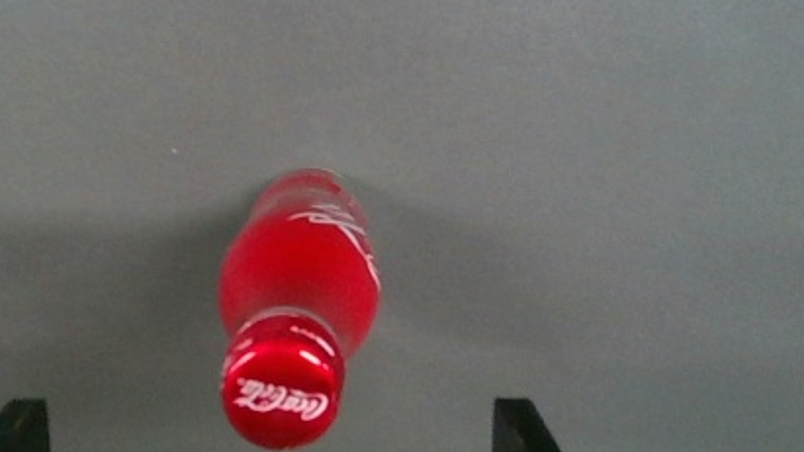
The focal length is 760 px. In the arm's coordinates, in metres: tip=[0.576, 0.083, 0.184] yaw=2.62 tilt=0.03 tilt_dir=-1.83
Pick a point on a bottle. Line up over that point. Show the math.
Bottle: at (298, 280)
Going straight down, the gripper lands at: (267, 385)
Gap right in the picture ≈ 0.006 m
Gap up in the picture ≈ 0.013 m
Picture right, in the arm's axes = (cos(yaw), sin(yaw)) = (cos(2.62), sin(2.62)) = (-0.867, 0.498)
Picture up, in the arm's axes = (-sin(yaw), cos(yaw)) = (-0.498, -0.867)
Move = gap right · picture right + gap up · picture up = 0.006 · (-0.867, 0.498) + 0.013 · (-0.498, -0.867) = (-0.012, -0.008) m
New position = tip + move = (0.576, 0.083) + (-0.012, -0.008) = (0.564, 0.075) m
Distance to move = √((-0.012)² + (-0.008)²) = 0.014 m
Lined up already (within 0.02 m)? 0.014 < 0.02, so yes
